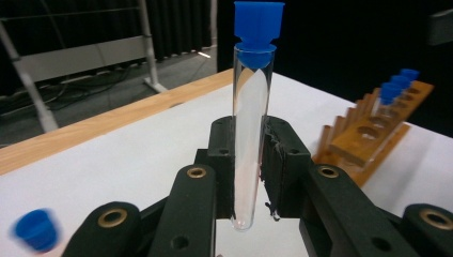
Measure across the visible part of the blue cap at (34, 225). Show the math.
True size ≈ 2.1 cm
Endpoints: (22, 216), (56, 242)
Size in the image = √((56 - 22)² + (242 - 216)²) = 43 px
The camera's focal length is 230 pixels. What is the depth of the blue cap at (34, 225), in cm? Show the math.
Depth = focal length · true size / size in the image = 230 · 2.1 / 43 = 11.2 cm
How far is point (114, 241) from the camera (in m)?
0.05
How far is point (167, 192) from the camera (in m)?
0.28
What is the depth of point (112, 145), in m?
0.34
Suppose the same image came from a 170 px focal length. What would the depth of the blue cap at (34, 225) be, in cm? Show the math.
Depth = focal length · true size / size in the image = 170 · 2.1 / 43 = 8.3 cm
